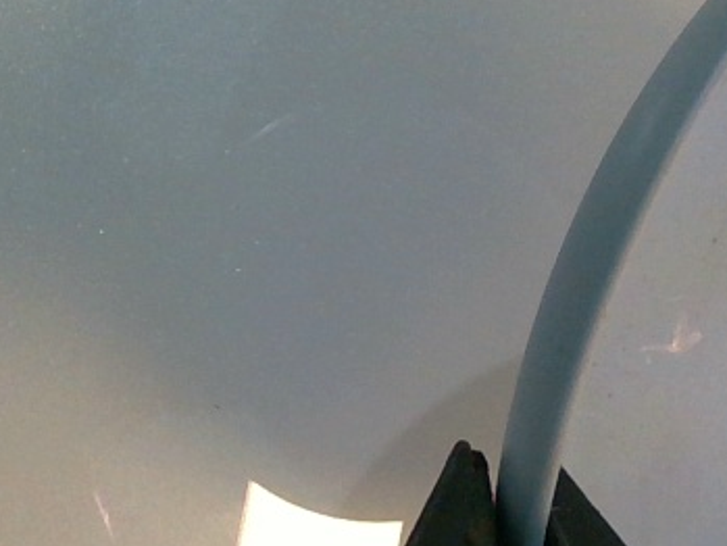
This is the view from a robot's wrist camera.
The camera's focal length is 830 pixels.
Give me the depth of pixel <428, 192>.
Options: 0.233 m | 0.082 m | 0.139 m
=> 0.233 m
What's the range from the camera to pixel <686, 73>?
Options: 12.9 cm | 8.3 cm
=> 8.3 cm
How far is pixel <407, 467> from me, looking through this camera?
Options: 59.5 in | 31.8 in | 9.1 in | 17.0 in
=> 9.1 in
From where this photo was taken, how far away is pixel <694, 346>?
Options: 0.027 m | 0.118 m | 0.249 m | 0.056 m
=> 0.118 m
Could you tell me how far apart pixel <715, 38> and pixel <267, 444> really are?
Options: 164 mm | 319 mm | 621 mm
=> 164 mm
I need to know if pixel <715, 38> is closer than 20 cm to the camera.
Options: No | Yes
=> Yes
